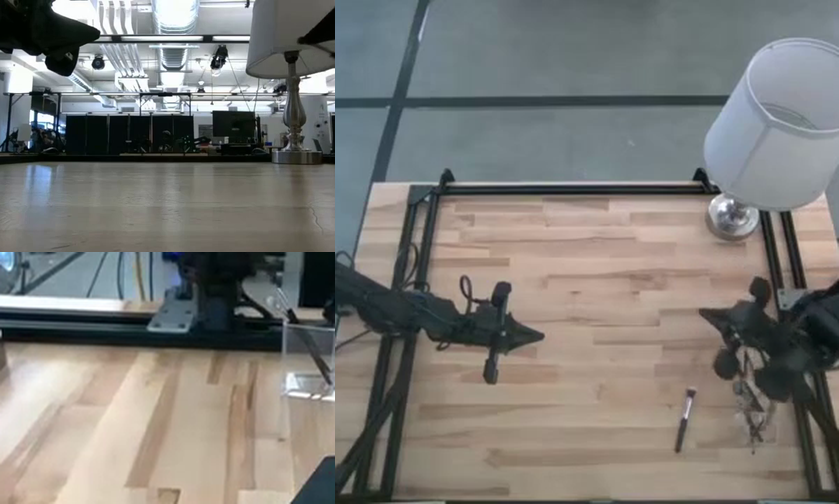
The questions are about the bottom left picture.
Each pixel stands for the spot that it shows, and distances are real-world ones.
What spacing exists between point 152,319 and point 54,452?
10.72 inches

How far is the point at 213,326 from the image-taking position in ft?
2.197

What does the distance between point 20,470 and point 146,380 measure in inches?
7.12

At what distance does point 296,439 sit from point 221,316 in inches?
9.42

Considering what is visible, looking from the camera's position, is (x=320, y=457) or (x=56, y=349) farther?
(x=56, y=349)

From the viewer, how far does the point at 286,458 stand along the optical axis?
44.1 cm

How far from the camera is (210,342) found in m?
0.665

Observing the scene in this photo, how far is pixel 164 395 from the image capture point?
56.0 cm

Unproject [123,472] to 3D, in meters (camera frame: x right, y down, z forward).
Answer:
(-0.032, 0.075, 0.443)

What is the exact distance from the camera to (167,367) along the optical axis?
624 mm

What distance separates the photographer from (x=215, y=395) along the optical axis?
554mm

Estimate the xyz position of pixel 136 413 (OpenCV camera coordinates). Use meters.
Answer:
(-0.026, 0.034, 0.530)

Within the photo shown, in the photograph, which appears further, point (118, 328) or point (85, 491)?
point (118, 328)

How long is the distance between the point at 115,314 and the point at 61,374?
0.157m

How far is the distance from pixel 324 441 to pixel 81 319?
0.389 m

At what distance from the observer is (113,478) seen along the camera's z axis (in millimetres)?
434

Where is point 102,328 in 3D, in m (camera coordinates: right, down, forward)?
(-0.076, -0.062, 0.703)

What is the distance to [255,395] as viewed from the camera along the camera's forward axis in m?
0.549

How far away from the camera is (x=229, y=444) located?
1.531ft

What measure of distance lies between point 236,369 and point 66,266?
355.8cm
